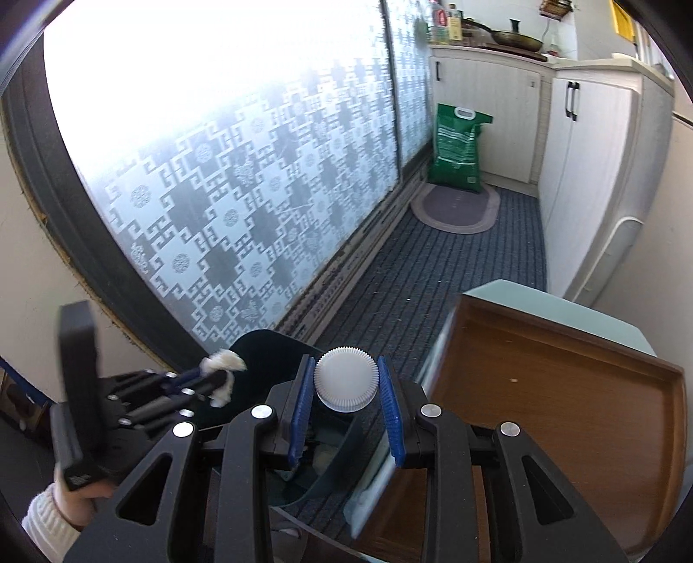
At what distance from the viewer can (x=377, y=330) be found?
0.703 meters

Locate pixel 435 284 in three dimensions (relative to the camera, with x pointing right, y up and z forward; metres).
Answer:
(0.272, 0.024, 0.783)

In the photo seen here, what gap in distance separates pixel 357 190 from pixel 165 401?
2.263 ft

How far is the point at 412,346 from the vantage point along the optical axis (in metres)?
0.657

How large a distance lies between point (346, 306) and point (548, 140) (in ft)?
3.777

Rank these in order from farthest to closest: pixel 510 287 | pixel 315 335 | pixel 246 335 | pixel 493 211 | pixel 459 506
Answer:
pixel 493 211 > pixel 315 335 > pixel 246 335 > pixel 510 287 > pixel 459 506

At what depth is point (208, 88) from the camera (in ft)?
0.826

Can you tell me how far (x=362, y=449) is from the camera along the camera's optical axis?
0.496 meters

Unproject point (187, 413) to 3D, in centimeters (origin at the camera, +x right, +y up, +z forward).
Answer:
(-11.4, -8.7, 15.3)

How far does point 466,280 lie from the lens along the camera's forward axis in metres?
0.775

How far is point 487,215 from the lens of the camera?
98.9 centimetres

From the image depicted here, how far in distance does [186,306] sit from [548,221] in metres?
1.127

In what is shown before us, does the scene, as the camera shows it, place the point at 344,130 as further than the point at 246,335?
Yes

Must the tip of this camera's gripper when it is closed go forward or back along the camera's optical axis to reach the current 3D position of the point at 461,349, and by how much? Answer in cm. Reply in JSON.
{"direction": "forward", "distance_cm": 4.0}

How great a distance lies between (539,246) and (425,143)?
2.712 feet

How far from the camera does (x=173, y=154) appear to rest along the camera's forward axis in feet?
0.847

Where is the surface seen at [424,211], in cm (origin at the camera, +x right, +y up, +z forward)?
(32.7, 33.4, 103.8)

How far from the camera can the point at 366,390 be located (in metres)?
0.113

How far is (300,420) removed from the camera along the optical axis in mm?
81

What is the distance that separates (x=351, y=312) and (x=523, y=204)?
3.279 ft

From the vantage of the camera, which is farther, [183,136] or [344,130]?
[344,130]

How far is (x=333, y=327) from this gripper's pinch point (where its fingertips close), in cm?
60.5

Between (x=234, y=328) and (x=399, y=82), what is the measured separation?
103.1 centimetres

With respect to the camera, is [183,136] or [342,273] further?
[342,273]

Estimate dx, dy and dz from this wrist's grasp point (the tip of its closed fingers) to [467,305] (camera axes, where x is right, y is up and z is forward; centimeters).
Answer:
(8.4, 2.7, 4.5)

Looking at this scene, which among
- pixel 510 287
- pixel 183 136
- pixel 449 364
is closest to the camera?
pixel 449 364

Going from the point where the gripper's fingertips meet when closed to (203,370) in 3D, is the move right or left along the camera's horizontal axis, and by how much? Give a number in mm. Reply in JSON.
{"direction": "left", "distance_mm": 131}
